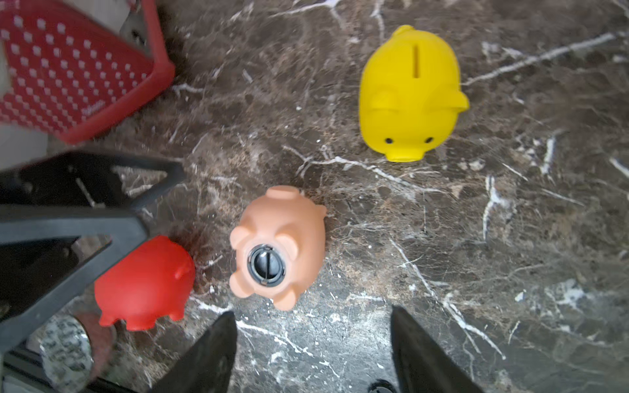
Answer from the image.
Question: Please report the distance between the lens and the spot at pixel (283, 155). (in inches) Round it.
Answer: Its depth is about 13 inches.

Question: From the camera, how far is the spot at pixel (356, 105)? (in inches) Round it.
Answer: Maybe 12 inches.

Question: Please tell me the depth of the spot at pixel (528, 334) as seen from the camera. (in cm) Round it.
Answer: Somewhere near 25 centimetres.

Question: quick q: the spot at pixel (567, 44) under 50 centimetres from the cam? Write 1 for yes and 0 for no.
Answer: 1

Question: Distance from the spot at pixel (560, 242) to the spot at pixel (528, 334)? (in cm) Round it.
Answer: ~10 centimetres

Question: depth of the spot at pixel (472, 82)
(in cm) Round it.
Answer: Approximately 27 centimetres.

